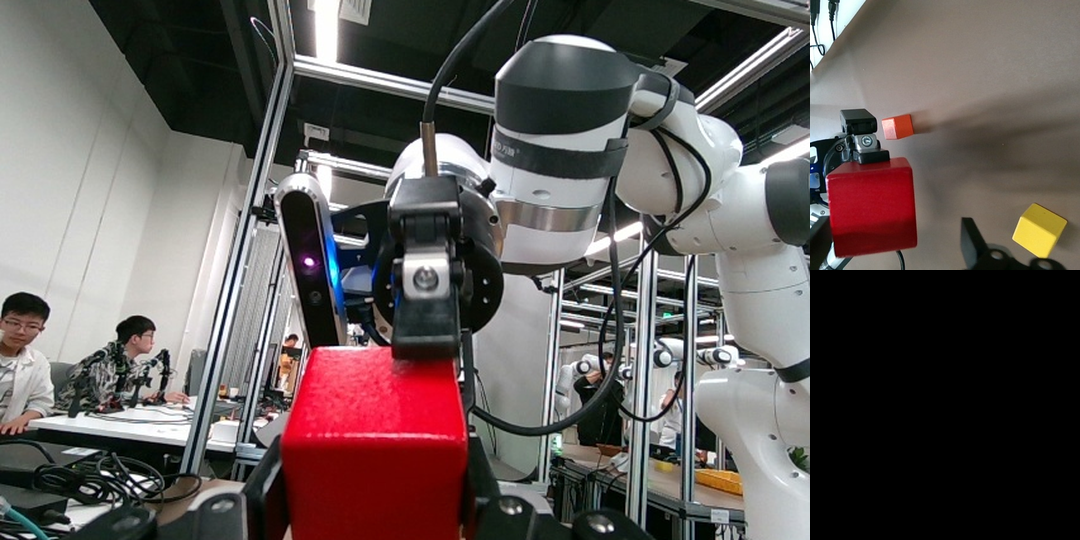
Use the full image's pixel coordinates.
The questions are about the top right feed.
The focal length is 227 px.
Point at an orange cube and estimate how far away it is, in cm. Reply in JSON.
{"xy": [897, 126], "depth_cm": 50.0}
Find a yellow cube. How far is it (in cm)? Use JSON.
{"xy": [1039, 229], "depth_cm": 30.8}
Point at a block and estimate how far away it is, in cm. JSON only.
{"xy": [871, 204], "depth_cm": 14.3}
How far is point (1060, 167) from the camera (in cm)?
31.2
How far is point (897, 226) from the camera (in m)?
0.145
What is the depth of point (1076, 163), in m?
0.296
